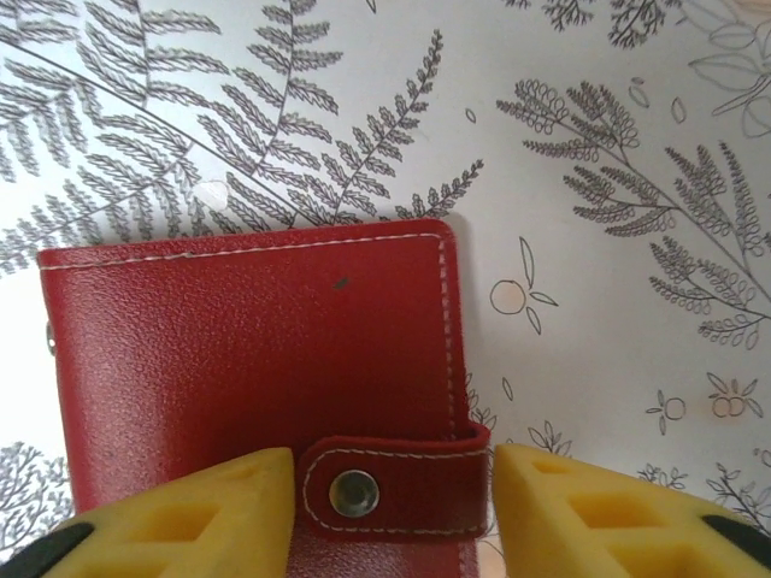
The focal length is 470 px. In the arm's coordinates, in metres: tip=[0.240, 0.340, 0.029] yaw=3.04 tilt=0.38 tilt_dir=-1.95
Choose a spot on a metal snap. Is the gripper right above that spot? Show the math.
Metal snap: at (354, 493)
Spot straight below the gripper: (395, 467)
Error right in the image ≈ -0.008 m
Error up in the image ≈ -0.003 m
Image right, in the arm's axes = (cos(yaw), sin(yaw)) = (cos(3.04), sin(3.04)) = (-0.995, 0.101)
Image up, in the arm's axes = (-sin(yaw), cos(yaw)) = (-0.101, -0.995)
Move = error right * image right + error up * image up = -0.008 * (-0.995, 0.101) + (-0.003) * (-0.101, -0.995) = (0.008, 0.002) m
New position = tip + move = (0.240, 0.340) + (0.008, 0.002) = (0.248, 0.342) m
Length of the move = sqrt(0.008^2 + 0.002^2) = 0.008 m
Lined up (within 0.02 m)? 0.008 < 0.02, so yes
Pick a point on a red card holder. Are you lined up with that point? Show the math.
Red card holder: at (210, 349)
Spot straight below the gripper: (395, 467)
Error right in the image ≈ -0.035 m
Error up in the image ≈ 0.025 m
Image right, in the arm's axes = (cos(yaw), sin(yaw)) = (cos(3.04), sin(3.04)) = (-0.995, 0.101)
Image up, in the arm's axes = (-sin(yaw), cos(yaw)) = (-0.101, -0.995)
Move = error right * image right + error up * image up = -0.035 * (-0.995, 0.101) + 0.025 * (-0.101, -0.995) = (0.032, -0.028) m
New position = tip + move = (0.240, 0.340) + (0.032, -0.028) = (0.272, 0.312) m
Length of the move = sqrt(0.032^2 + (-0.028)^2) = 0.043 m
Lined up (within 0.02 m)? 0.043 >= 0.02, so no
